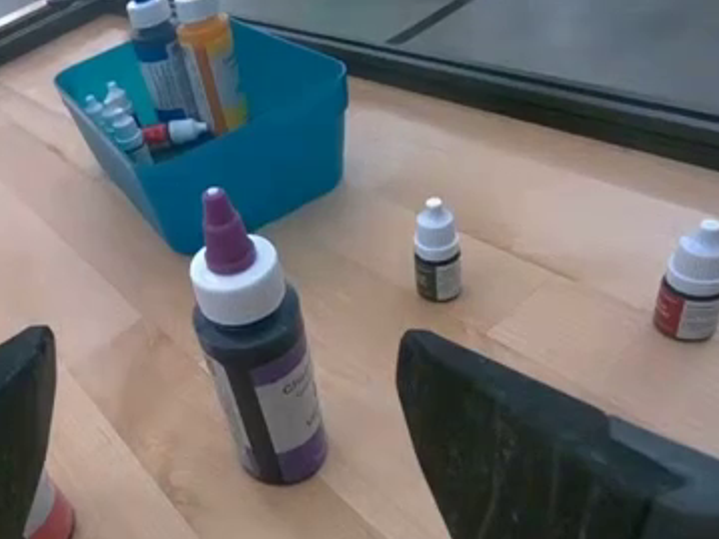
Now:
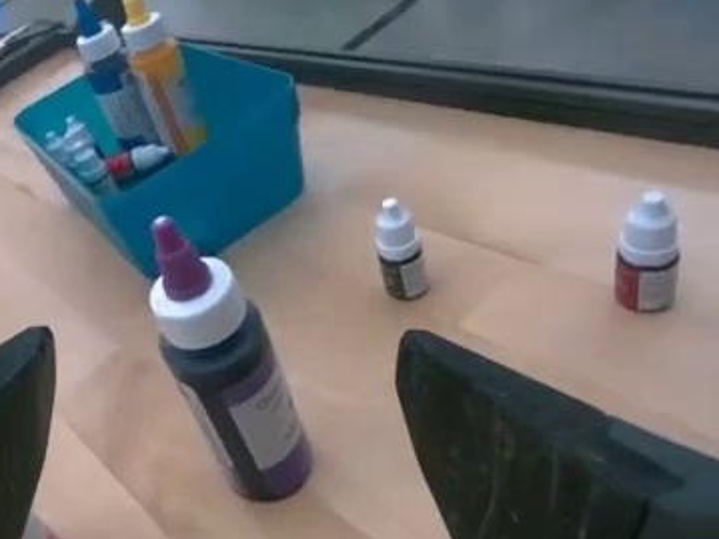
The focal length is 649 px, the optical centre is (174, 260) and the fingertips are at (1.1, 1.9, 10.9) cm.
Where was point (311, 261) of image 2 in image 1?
[342, 253]
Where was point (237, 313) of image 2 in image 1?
[276, 293]
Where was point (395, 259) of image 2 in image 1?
[432, 260]
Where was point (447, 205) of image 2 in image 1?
[489, 212]
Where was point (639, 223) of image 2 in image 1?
[692, 251]
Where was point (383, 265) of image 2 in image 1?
[418, 264]
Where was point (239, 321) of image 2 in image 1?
[277, 302]
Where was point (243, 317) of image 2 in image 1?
[281, 298]
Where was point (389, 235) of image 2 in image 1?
[428, 235]
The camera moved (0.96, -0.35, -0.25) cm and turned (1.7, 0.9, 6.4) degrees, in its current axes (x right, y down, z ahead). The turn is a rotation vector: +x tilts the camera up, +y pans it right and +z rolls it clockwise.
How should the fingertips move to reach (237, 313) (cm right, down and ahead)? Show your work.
Same point in image 1: (276, 293)
Lens distortion: small
Corrected for the turn = (276, 293) rotated by (-1.7, -0.9, -6.4) degrees = (270, 301)
Disparity in x = 270 - 237 = 33 px
Pixels from centre = 270 - 174 = 96 px
Depth = (focal length * move right - pixels from centre * move ahead) / disparity = (649 * 0.96 - 96 * (-0.25)) / 33 = (623.04 - (-24)) / 33 = 647.04 / 33 = 19.6 cm
Right of the camera = (x - centre x) * depth / focal length = (237 - 174) * 19.6 / 649 = 1.9 cm
Down from the camera = (y - centre y) * depth / focal length = (313 - 260) * 19.6 / 649 = 1.6 cm
From the fingertips = (right, down, depth) - fingertips = (1.9, 1.6, 19.6) - (1.1, 1.9, 10.9) = (0.8, -0.3, 8.7) cm
If I closed now, would that point be between the fingertips? no
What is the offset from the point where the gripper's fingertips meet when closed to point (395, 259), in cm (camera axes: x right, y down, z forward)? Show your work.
Same point in image 1: (432, 260)
Lens distortion: small
Corrected for the turn = (432, 260) rotated by (-1.7, -0.9, -6.4) degrees = (420, 251)
Disparity in x = 420 - 395 = 25 px
Pixels from centre = 420 - 174 = 246 px
Depth = (focal length * move right - pixels from centre * move ahead) / disparity = (649 * 0.96 - 246 * (-0.25)) / 25 = (623.04 - (-61.5)) / 25 = 684.54 / 25 = 27.4 cm
Right of the camera = (x - centre x) * depth / focal length = (395 - 174) * 27.4 / 649 = 9.3 cm
Down from the camera = (y - centre y) * depth / focal length = (259 - 260) * 27.4 / 649 = 0.0 cm
From the fingertips = (right, down, depth) - fingertips = (9.3, 0.0, 27.4) - (1.1, 1.9, 10.9) = (8.2, -1.9, 16.5) cm
If I closed now, would that point be between the fingertips? no
